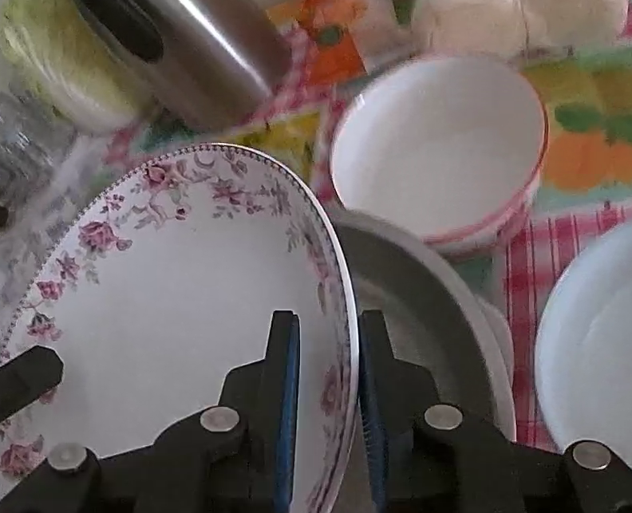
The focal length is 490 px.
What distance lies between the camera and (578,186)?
24.2 centimetres

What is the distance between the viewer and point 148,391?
17.9 centimetres

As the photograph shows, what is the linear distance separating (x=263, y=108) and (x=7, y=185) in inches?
16.86

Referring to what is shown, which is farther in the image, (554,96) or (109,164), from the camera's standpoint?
(109,164)

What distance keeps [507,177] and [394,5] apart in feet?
0.638

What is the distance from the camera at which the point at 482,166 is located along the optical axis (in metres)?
0.262

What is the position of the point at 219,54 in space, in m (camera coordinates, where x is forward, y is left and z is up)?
(0.369, 0.079, 0.162)

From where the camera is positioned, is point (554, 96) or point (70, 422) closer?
point (70, 422)

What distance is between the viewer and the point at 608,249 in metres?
0.174

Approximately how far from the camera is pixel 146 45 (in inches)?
11.60

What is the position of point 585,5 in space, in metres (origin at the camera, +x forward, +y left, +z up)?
(0.235, -0.164, 0.147)

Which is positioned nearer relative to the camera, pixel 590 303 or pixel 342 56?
pixel 590 303

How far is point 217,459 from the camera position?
76mm

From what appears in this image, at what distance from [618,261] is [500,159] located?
0.324 feet

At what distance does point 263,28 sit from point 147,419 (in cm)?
34.1

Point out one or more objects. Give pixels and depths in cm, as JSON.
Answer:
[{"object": "red-rimmed bowl", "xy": [439, 144], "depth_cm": 28.3}]

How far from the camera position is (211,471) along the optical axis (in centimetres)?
7.3

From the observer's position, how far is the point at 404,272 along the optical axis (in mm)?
212
